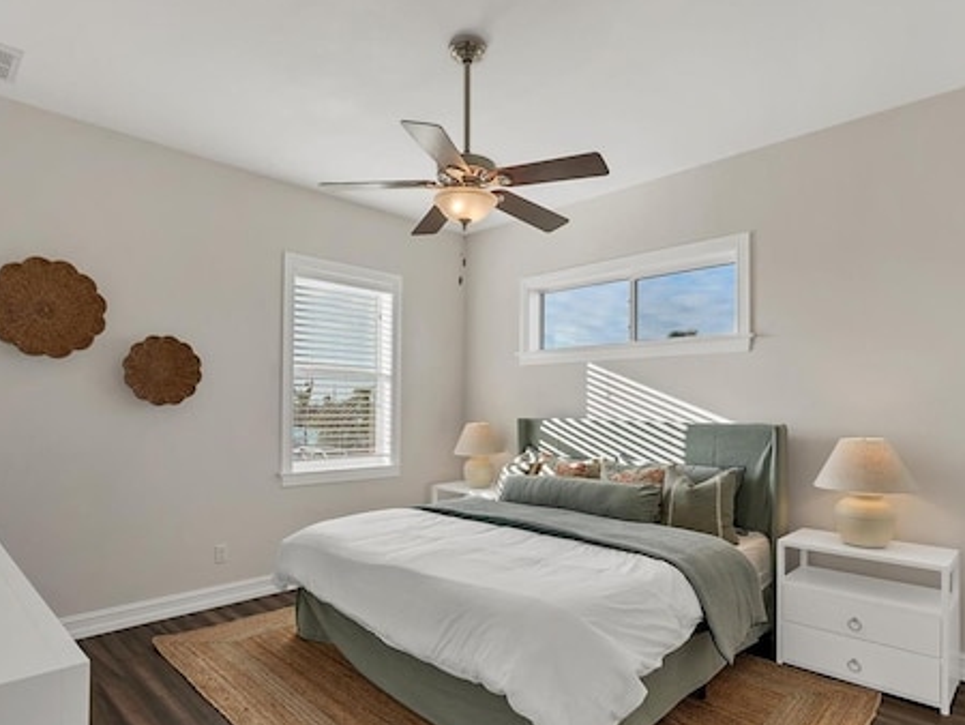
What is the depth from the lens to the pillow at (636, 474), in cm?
361.3
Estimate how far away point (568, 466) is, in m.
3.863
